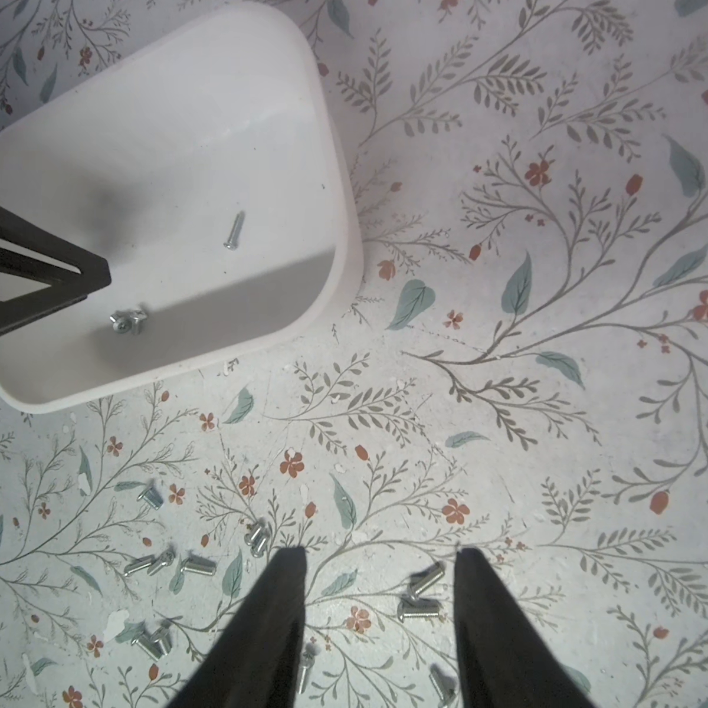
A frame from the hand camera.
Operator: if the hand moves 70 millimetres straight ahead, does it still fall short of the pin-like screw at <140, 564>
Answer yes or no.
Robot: yes
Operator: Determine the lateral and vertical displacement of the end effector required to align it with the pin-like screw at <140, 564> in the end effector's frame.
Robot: left 6.8 inches, down 6.7 inches
